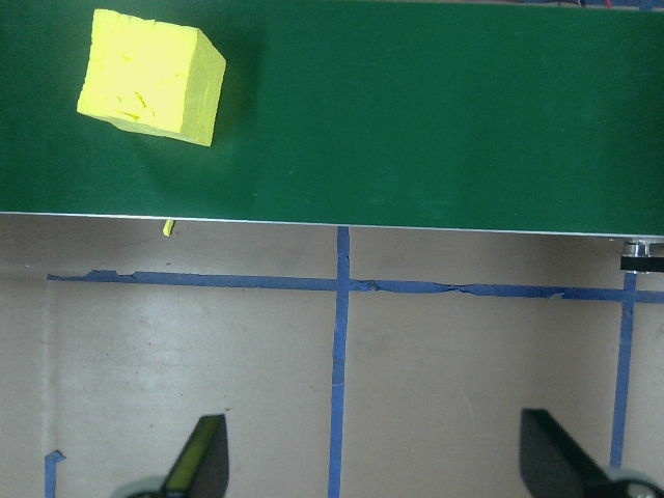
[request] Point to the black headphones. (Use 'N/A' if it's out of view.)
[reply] N/A
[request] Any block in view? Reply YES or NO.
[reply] YES.
